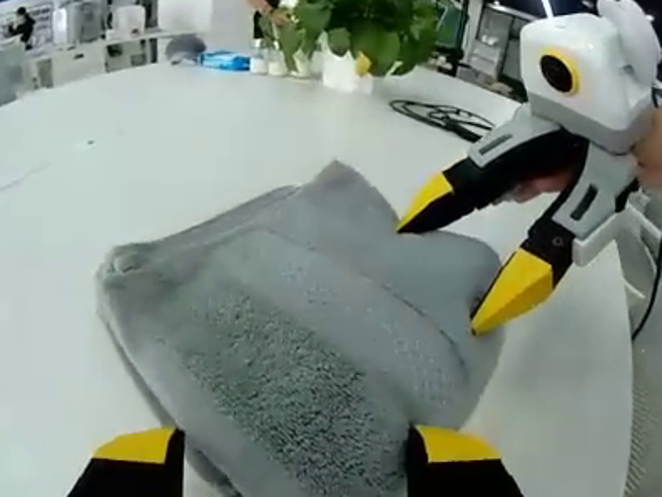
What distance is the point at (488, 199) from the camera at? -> 0.226 meters
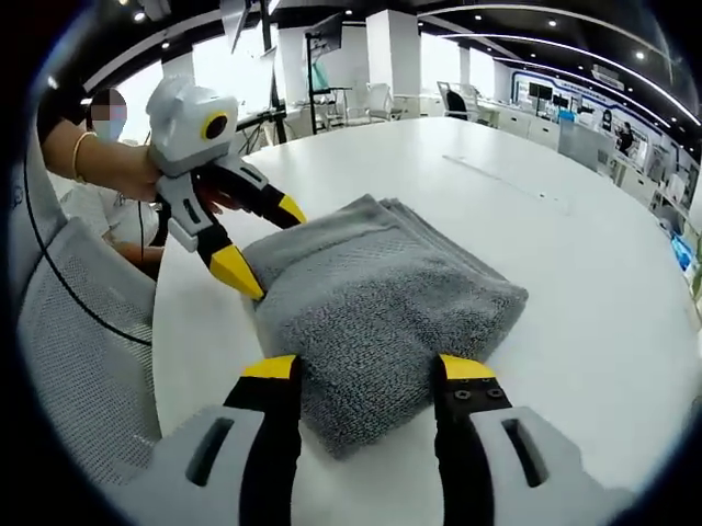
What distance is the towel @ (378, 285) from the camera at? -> 0.149 meters
